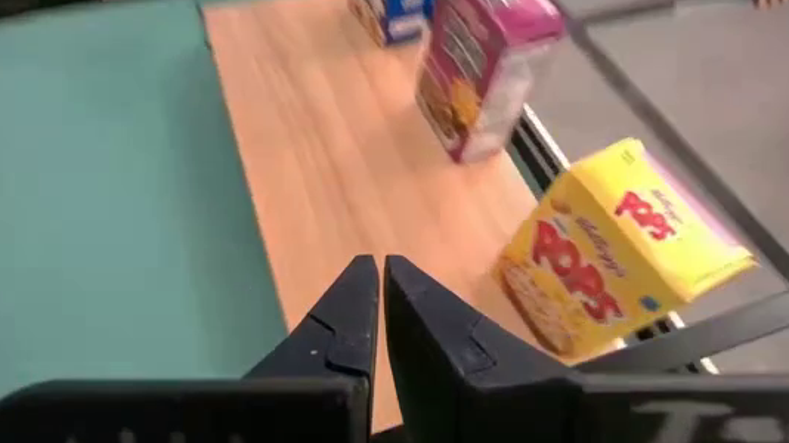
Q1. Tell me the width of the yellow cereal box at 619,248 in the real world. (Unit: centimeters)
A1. About 7.1 centimeters.

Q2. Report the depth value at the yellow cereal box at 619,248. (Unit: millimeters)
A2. It's roughly 199 millimeters from the lens.

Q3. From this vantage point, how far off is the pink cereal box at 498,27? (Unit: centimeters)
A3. About 26.1 centimeters from the camera.

